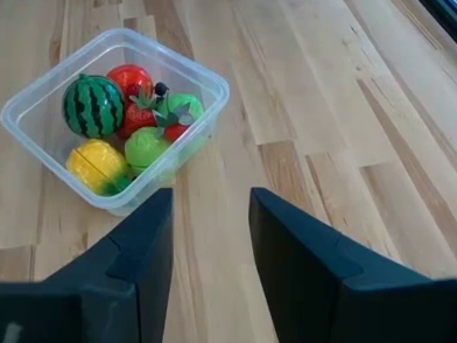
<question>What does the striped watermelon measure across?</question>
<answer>Approx. 6.0 centimetres</answer>
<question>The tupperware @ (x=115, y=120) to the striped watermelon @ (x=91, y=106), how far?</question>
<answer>Approx. 2.7 centimetres</answer>
